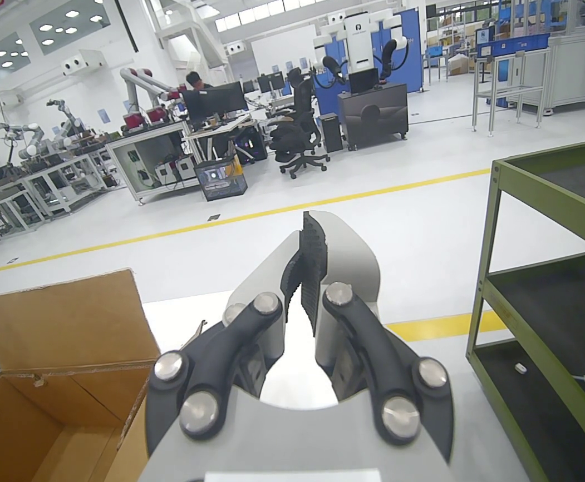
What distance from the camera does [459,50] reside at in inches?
202.28

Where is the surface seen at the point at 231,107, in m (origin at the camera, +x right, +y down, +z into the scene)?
(-0.775, -1.658, 3.298)

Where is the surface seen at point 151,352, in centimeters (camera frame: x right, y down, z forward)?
(-17.1, 13.5, 32.9)

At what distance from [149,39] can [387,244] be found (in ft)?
17.968

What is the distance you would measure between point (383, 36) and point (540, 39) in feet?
4.993

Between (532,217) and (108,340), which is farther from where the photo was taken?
(532,217)

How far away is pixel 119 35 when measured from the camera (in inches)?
176.36

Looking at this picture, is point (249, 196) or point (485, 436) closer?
point (485, 436)

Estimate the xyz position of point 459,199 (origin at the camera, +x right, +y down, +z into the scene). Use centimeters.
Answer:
(118.9, -29.5, 182.0)

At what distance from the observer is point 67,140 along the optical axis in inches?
177.76

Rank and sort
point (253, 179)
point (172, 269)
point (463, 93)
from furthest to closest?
point (463, 93) → point (253, 179) → point (172, 269)

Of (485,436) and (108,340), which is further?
(485,436)

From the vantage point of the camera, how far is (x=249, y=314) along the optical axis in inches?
3.34

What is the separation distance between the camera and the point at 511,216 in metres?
1.523

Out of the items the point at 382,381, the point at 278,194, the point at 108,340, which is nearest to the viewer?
the point at 382,381

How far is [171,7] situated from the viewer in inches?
189.37

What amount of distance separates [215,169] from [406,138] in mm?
2301

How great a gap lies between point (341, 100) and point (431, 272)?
2.457m

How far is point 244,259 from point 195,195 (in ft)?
6.135

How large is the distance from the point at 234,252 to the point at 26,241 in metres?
3.665

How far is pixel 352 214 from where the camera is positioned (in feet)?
6.699

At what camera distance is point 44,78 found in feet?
15.948

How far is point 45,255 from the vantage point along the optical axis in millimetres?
3007
